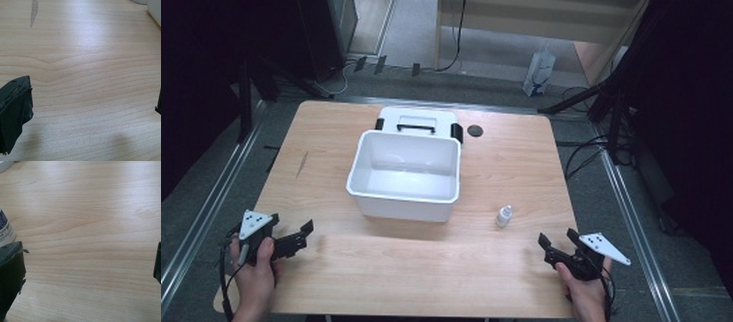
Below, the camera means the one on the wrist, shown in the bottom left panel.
(1) In this photo, does the point at (x=115, y=200) lie less than 11 cm from the point the shot was taken from? Answer in JSON.
Solution: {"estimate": false}
(2) is the camera less than 20 cm away from the point at (x=38, y=308)
Answer in JSON.
Solution: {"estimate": true}
(3) Could you figure out which of the point at (x=106, y=184) and the point at (x=11, y=310) is farther away? Answer in JSON.
Solution: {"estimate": "point at (x=106, y=184)"}
(4) How far does the camera sit from the point at (x=56, y=181), in centimetres? Answer in JSON.
Solution: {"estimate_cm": 26.5}
(5) Please tell me the depth of the point at (x=150, y=230) as seen from the camera. I need it in centimetres. Answer in JSON.
Solution: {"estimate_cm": 16.2}
(6) What depth does the camera see the point at (x=79, y=177) at, in centimetres? Answer in JSON.
Solution: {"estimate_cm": 26.2}
